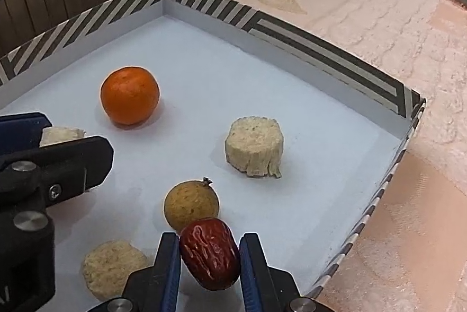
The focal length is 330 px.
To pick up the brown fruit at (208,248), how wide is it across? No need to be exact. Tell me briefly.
Around 0.02 metres across.

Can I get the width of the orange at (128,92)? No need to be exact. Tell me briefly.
0.03 metres, roughly.

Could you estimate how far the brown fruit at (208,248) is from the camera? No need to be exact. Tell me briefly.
It's about 0.11 metres away.

